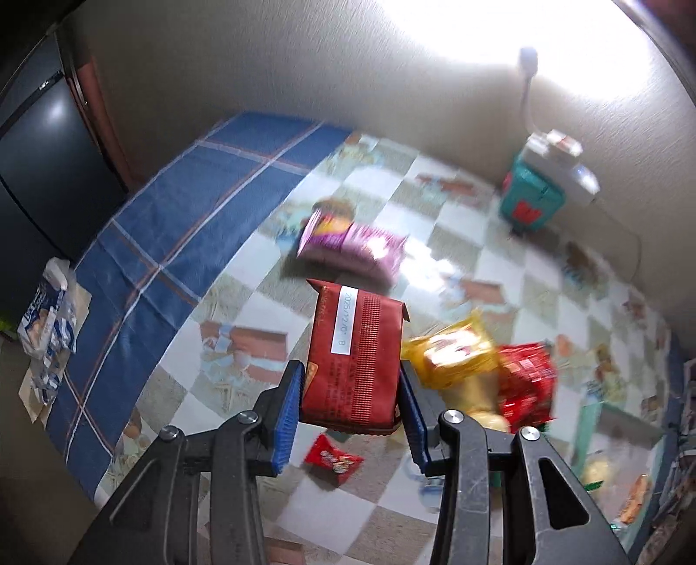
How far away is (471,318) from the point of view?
0.220m

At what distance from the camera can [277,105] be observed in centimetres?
40.9

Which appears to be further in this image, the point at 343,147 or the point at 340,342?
the point at 343,147

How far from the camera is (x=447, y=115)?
304 mm

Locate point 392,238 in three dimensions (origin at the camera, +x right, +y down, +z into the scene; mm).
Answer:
(45, -59, 256)

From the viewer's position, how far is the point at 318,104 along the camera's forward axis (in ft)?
1.242

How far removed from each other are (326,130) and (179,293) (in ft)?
1.157

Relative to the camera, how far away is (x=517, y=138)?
27.2 cm

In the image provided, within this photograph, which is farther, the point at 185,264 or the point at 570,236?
the point at 570,236

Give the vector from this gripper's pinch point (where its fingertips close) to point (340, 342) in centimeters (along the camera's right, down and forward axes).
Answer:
(-0.2, -1.7, -2.1)

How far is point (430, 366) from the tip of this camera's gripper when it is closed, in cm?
9.1

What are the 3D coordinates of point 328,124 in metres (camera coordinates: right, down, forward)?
(-0.033, -0.310, 0.404)

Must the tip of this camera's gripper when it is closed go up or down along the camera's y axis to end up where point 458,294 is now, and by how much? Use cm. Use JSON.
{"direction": "up", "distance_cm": 3.9}

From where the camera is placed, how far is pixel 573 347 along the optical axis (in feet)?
0.789

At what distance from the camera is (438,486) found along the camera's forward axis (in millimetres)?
182

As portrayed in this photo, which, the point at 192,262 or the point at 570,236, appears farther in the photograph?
the point at 570,236

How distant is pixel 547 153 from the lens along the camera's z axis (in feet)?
0.733

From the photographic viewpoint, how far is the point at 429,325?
0.250 meters

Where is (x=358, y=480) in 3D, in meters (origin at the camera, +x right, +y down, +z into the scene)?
(0.009, 0.152, 0.186)

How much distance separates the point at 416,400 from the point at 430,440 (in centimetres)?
1.8

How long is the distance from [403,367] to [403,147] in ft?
1.271

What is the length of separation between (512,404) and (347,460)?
154 millimetres

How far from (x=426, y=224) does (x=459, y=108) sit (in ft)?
0.635

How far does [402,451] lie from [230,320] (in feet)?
0.653

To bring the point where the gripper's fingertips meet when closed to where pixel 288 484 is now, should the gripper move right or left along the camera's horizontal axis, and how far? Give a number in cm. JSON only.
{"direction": "left", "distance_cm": 4.9}

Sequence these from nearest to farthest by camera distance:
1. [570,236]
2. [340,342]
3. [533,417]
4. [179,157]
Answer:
[340,342] → [533,417] → [570,236] → [179,157]

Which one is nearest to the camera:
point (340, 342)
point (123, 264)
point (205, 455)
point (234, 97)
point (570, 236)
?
point (205, 455)
